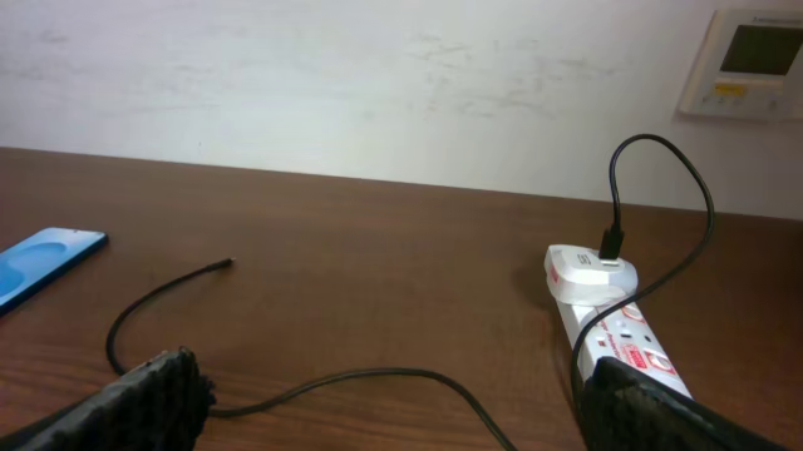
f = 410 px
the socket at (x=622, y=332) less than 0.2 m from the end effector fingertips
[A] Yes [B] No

B

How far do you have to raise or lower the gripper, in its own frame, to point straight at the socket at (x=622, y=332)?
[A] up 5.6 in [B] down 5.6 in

B

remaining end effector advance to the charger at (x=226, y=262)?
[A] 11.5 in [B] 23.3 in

A

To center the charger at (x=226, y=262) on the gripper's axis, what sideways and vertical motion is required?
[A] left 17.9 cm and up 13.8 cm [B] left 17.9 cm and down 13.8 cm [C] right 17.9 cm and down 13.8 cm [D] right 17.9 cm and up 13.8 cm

B

